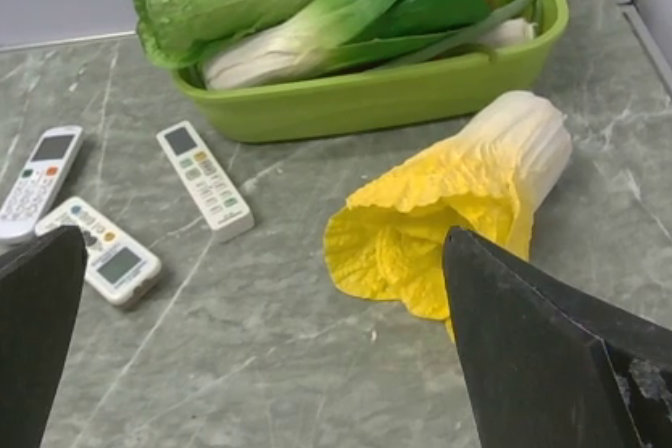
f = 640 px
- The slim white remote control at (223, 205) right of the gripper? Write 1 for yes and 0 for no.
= 0
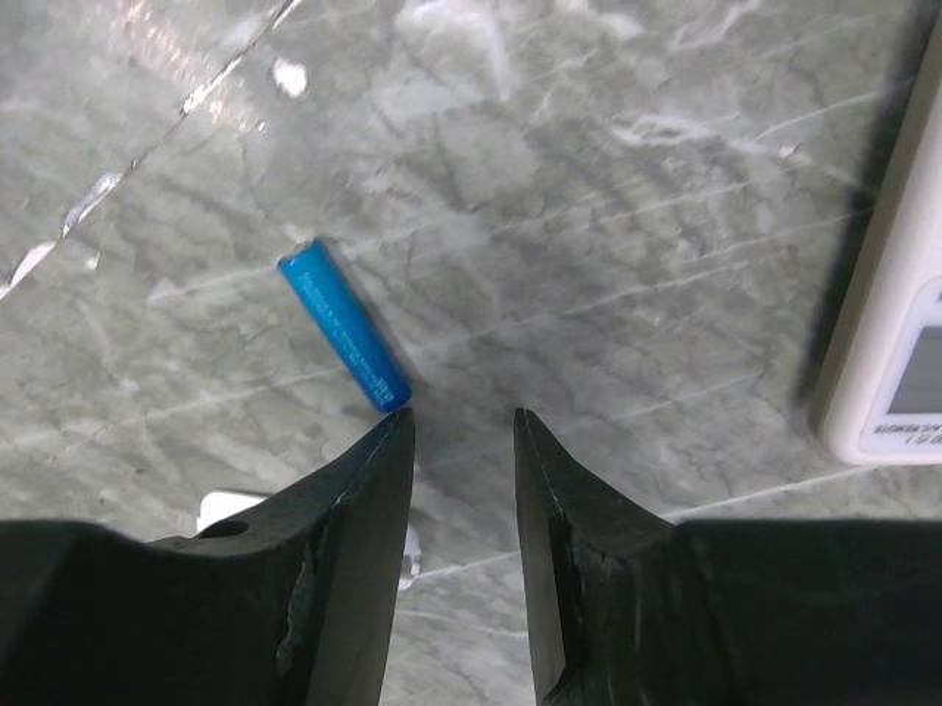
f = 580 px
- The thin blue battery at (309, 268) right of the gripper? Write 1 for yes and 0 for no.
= 0
